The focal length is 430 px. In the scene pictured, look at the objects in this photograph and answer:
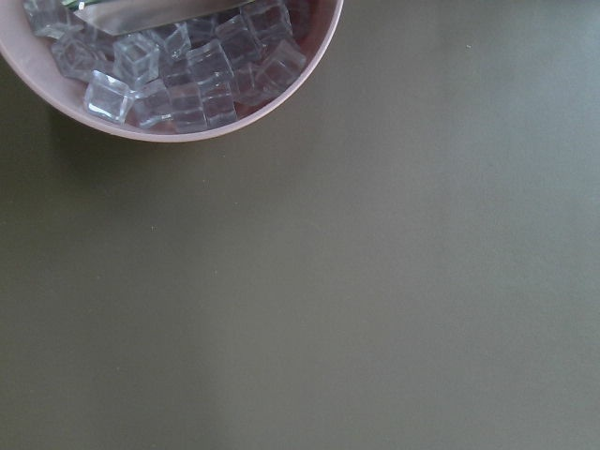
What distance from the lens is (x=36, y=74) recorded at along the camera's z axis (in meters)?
0.234

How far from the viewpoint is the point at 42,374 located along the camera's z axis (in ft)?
1.038

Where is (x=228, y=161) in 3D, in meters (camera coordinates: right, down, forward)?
(-0.055, -0.047, 0.329)

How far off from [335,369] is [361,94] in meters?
0.215

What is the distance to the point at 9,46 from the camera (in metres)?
0.228

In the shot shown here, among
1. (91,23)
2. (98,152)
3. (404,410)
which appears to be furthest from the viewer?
(404,410)

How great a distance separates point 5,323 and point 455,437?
1.159 ft

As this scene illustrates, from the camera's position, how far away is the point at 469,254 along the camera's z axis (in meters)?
0.346

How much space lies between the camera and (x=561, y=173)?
0.353 m

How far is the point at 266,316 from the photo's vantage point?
33.1 centimetres

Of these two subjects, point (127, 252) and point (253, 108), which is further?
point (127, 252)

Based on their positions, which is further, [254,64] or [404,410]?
[404,410]

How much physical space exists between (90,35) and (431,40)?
0.246 m

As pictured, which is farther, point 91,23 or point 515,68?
point 515,68

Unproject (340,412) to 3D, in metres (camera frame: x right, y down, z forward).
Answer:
(0.031, 0.146, 0.337)

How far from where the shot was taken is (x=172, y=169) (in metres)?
0.325

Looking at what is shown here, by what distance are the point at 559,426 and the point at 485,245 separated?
0.162m

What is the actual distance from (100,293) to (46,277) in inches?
1.59

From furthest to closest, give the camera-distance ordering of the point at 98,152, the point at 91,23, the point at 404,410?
the point at 404,410
the point at 98,152
the point at 91,23

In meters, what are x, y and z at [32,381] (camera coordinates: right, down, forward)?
(-0.197, 0.115, 0.316)

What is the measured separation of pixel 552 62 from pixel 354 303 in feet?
0.831

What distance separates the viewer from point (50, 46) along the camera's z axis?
0.855 ft

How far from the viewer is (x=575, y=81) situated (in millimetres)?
354
